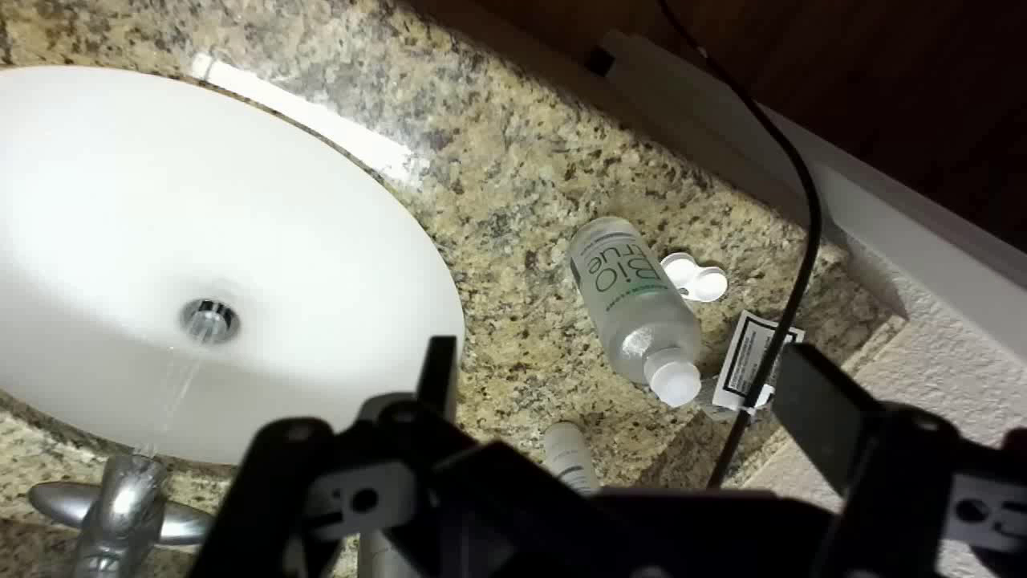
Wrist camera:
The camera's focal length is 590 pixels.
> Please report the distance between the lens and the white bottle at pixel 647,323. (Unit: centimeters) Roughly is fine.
The white bottle at pixel 647,323 lies at roughly 34 cm from the camera.
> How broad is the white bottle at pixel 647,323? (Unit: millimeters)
A grasp on the white bottle at pixel 647,323 requires a jaw opening of about 55 mm.
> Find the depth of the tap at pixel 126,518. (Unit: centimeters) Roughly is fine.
The tap at pixel 126,518 appears at a camera distance of 44 cm.
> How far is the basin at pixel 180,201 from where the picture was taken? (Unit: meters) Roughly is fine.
Looking through the camera, the basin at pixel 180,201 is about 0.40 m away.
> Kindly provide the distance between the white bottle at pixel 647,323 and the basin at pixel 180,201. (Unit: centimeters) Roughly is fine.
The white bottle at pixel 647,323 and the basin at pixel 180,201 sit about 32 cm from each other.
